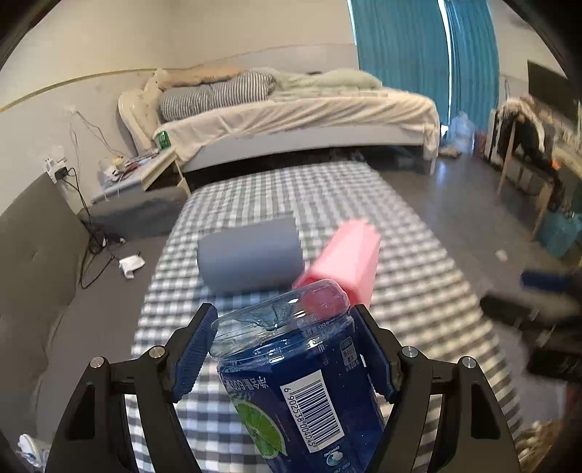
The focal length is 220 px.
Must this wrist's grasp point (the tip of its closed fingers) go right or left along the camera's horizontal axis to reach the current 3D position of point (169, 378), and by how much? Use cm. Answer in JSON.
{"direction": "left", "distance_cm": 3.9}

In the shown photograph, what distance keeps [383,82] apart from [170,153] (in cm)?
272.7

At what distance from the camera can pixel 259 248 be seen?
202 millimetres

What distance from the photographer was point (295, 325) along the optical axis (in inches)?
3.40

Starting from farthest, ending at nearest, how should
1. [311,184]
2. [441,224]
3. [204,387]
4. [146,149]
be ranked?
1. [146,149]
2. [441,224]
3. [311,184]
4. [204,387]

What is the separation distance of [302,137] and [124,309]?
1.277 metres

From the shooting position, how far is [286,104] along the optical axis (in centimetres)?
114.4

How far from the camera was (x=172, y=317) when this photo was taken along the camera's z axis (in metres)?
0.226

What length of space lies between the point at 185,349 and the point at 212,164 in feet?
4.777

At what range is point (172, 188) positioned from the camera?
712mm

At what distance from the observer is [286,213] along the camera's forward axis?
346mm

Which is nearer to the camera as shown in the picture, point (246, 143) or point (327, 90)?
point (246, 143)

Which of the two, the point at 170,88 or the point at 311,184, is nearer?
the point at 311,184

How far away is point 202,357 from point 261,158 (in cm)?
174.7

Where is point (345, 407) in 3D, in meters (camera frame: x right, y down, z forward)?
(0.027, 0.068, 0.075)

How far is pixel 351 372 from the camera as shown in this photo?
0.081 meters

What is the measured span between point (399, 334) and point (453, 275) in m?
0.111

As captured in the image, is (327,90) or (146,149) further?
(327,90)

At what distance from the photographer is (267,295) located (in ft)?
0.775

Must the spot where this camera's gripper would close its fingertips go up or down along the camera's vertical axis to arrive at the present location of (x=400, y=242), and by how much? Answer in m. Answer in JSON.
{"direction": "up", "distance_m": 0.043}

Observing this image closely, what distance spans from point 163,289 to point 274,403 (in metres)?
0.243

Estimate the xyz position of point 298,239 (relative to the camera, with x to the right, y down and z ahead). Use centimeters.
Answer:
(1.4, -0.8, 20.1)

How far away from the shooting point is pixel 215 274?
0.682ft

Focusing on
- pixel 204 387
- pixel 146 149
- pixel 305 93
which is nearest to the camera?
pixel 204 387

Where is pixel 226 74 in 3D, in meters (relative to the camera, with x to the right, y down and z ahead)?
(-0.405, -1.255, 1.214)

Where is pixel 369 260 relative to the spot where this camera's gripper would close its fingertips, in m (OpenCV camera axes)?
(0.077, -0.025, 0.058)

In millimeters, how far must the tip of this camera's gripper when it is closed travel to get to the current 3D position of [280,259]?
76
